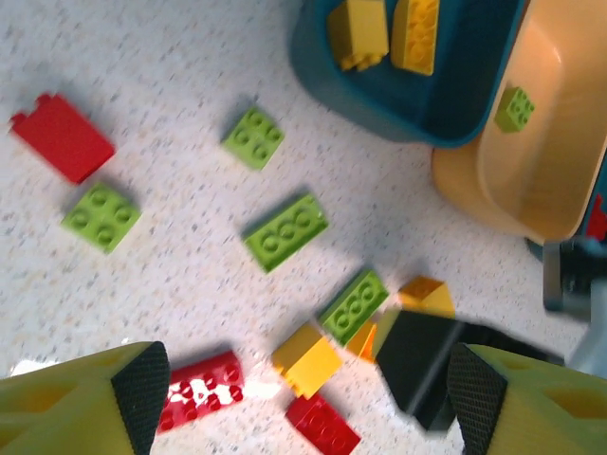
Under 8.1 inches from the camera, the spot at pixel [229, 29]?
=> No
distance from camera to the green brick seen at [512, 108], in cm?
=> 36.0 centimeters.
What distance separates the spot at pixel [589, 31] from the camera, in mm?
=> That's 379 millimeters.
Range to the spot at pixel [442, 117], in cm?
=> The depth is 31.4 centimeters.
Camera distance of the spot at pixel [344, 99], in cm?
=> Depth: 24.7 centimeters.
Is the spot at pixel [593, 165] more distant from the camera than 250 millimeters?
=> Yes
